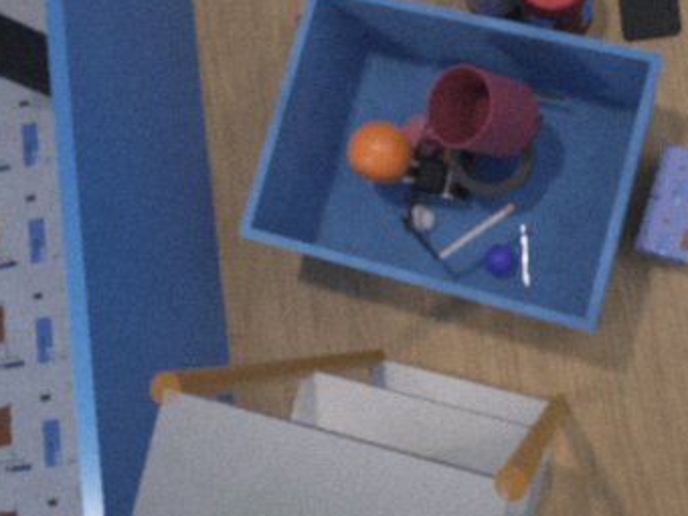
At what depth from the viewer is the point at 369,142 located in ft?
3.501

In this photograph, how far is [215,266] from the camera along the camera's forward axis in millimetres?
1260

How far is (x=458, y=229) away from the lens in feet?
3.880

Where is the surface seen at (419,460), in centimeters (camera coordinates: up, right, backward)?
(-12.8, 4.9, -58.9)

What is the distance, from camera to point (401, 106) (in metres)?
1.216

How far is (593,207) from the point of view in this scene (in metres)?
1.135

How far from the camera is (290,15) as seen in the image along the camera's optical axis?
50.13 inches

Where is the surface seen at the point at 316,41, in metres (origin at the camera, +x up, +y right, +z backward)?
(0.253, -0.031, -1.062)

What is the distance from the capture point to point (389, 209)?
1210mm

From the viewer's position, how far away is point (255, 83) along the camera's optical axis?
128.0 cm

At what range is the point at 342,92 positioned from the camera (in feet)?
3.907
